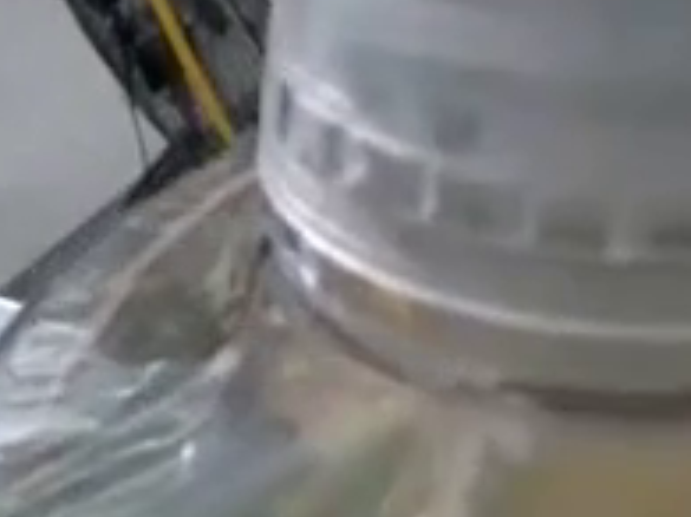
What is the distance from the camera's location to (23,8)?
260.8 cm

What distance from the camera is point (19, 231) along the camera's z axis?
1977 millimetres

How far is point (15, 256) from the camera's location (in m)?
1.926

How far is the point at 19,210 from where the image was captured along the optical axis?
2032 millimetres

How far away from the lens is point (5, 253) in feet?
6.366
